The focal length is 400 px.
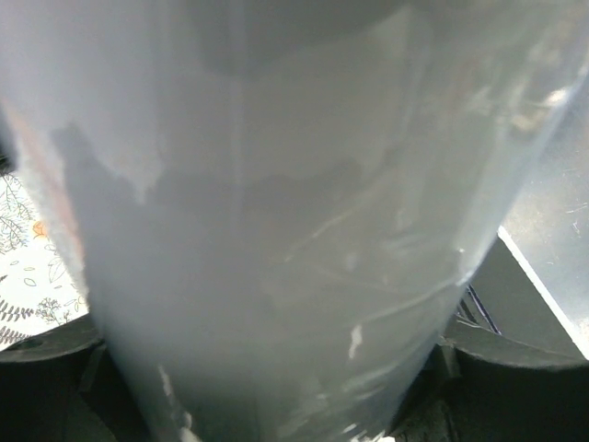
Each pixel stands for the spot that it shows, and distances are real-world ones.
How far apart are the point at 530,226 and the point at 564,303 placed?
8.2cm

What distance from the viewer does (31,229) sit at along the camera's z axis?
0.349 metres

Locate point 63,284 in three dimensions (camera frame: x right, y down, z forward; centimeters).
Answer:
(-19.2, 5.3, 32.1)

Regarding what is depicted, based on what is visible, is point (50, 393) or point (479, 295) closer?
point (50, 393)

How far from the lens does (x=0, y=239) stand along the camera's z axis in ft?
1.115

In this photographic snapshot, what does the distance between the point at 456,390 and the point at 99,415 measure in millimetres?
66

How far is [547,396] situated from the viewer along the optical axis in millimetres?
50

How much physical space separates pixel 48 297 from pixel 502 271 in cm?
39.2

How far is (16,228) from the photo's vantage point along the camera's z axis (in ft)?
1.142

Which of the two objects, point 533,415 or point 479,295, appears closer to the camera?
point 533,415

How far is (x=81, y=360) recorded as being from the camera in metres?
0.070

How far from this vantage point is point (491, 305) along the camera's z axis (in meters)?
0.340

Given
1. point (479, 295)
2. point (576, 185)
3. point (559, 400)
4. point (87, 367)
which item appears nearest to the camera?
point (559, 400)

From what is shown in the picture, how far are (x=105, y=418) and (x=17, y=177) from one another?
39.8cm

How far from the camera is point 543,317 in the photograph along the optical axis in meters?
0.337

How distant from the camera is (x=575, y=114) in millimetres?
516

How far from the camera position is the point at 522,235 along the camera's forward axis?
0.390m

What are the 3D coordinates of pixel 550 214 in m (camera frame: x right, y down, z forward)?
(0.263, -0.007, 0.410)

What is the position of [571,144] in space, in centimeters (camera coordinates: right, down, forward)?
(33.1, -9.2, 48.0)

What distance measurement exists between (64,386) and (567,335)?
1.245ft

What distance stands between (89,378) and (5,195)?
38.6cm

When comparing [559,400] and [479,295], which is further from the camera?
[479,295]

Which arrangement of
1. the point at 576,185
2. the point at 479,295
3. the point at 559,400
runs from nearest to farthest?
the point at 559,400
the point at 479,295
the point at 576,185
